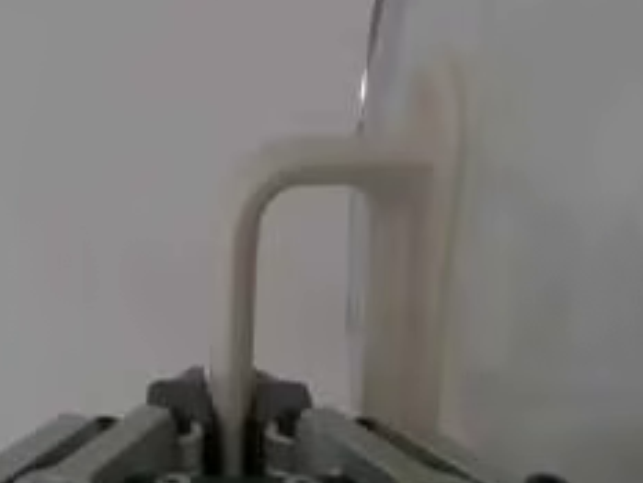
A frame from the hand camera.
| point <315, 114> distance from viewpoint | 567 mm |
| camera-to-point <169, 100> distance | 551 mm |
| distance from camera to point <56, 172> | 567 mm |
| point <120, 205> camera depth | 587 mm |
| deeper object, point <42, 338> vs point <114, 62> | point <42, 338> |
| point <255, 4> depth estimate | 518 mm |
